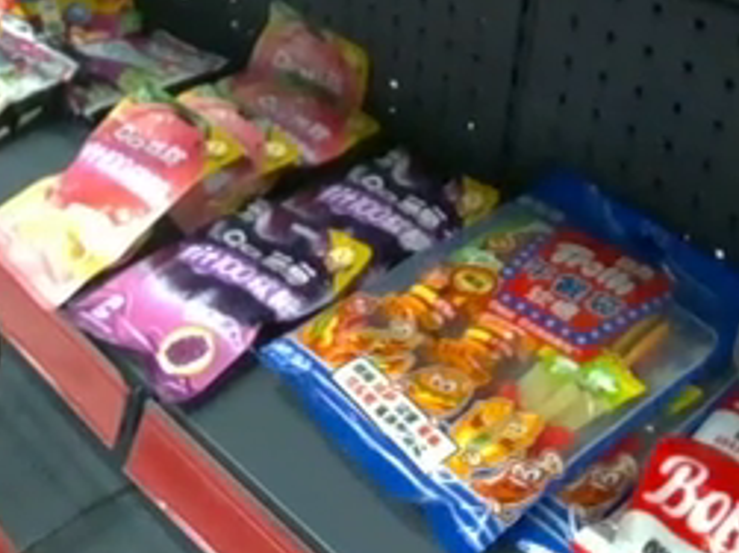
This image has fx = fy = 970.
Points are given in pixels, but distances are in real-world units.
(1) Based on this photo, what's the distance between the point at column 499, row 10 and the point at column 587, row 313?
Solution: 21.0 cm
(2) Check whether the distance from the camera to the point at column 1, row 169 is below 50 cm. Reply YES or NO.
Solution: NO
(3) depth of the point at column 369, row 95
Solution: 75.3 cm
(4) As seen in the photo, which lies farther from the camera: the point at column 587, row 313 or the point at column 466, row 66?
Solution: the point at column 466, row 66
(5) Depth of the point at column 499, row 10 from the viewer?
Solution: 62.2 cm
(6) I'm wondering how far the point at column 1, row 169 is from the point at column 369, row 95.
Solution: 28.0 cm
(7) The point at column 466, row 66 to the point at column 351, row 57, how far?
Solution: 11.4 cm
